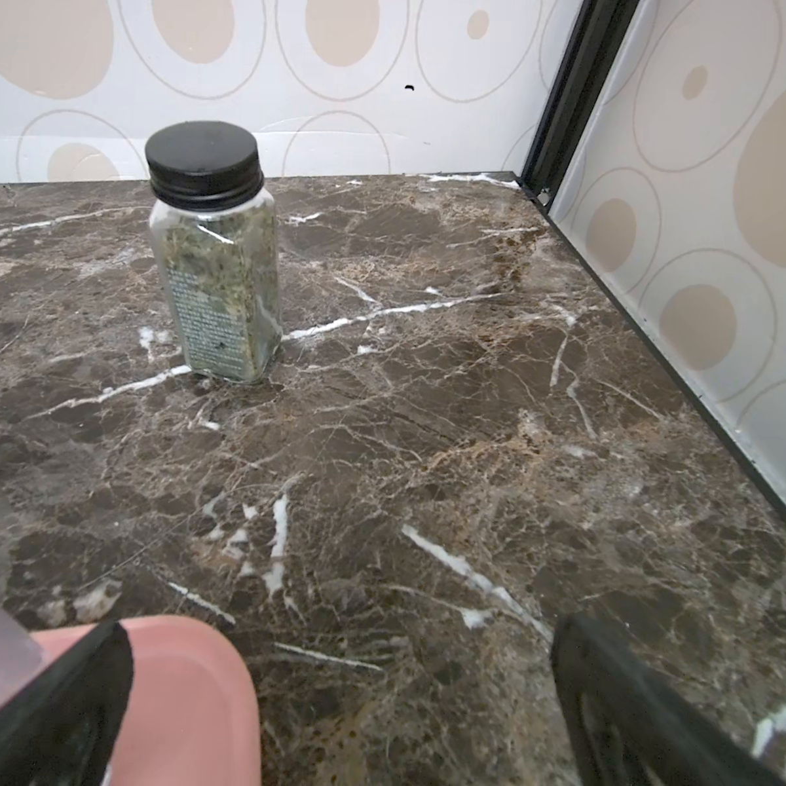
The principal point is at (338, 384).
From the gripper camera's point of view, where exactly is the black lid? Please answer with x, y, z in inches using the axes x right, y down, z forward.
Answer:
(-2.0, -3.1, 6.4)
Estimate the camera-relative 3D coordinates of the small jar. Units: inches. Axes: x right, y down, z forward.
Answer:
(-1.9, -2.4, 6.6)
